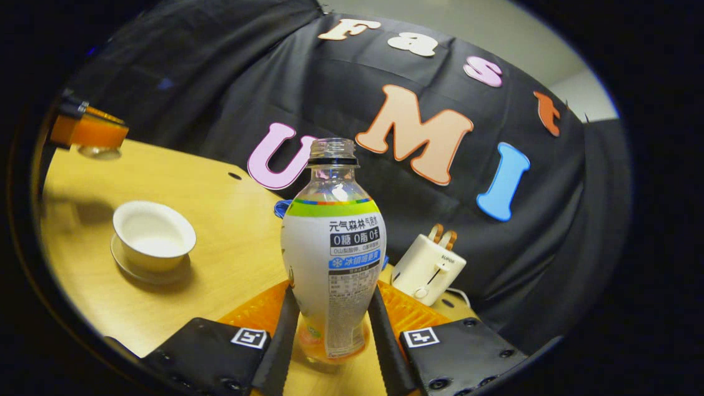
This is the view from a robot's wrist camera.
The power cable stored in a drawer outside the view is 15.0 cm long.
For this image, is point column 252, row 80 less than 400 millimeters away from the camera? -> No.
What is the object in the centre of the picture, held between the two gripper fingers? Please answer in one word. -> Bottle
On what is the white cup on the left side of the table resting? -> The white cup is resting on a white saucer.
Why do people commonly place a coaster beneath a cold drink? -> A coaster protects the table surface from moisture that condenses on the outside of the drink.
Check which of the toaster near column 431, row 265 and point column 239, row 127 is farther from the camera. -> Point column 239, row 127 is deeper.
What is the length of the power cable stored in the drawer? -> 15.0 cm
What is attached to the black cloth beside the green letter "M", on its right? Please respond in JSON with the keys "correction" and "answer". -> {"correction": "The letter M is orange, not green.", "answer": "a blue letter I"}
